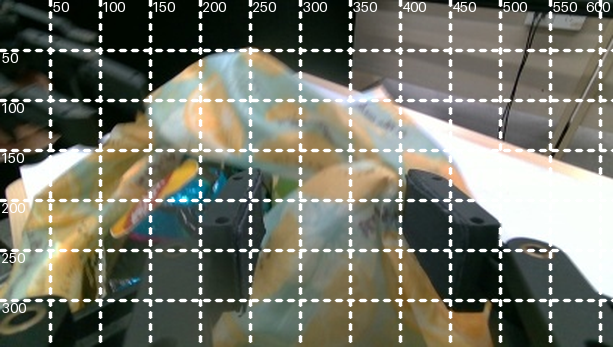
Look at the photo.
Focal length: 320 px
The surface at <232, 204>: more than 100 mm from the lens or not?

no

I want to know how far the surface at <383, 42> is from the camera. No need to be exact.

around 1615 mm

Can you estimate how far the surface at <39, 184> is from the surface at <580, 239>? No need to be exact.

around 665 mm

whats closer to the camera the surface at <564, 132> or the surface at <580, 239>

the surface at <580, 239>

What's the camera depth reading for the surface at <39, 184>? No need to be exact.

around 446 mm

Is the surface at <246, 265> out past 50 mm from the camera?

yes

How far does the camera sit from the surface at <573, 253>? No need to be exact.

around 292 mm

